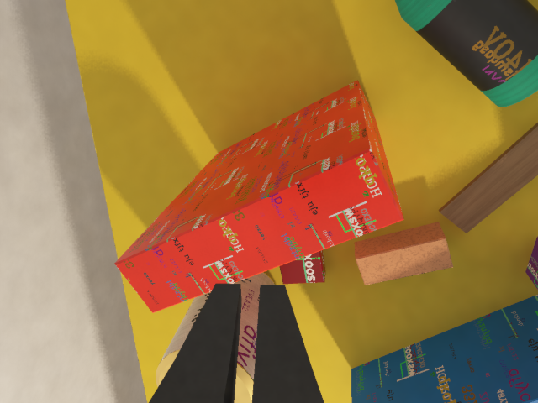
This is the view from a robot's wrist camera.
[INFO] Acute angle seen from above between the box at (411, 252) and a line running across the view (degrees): 22
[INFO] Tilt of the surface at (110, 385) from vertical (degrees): 0
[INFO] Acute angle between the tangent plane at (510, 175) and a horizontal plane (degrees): 0
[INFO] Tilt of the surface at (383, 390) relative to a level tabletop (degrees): 90
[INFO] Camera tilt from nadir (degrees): 27
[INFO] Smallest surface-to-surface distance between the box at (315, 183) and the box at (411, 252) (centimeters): 8.7
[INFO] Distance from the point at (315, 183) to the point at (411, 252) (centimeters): 18.1
